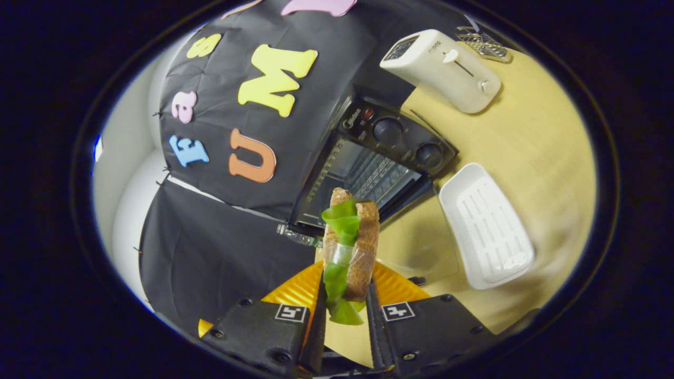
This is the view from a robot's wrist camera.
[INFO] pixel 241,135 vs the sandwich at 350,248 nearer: sandwich at 350,248
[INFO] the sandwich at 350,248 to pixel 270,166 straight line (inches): 34
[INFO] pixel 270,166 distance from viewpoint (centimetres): 84
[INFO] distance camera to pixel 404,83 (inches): 17
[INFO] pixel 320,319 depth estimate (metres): 0.06
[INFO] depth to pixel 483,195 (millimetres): 153
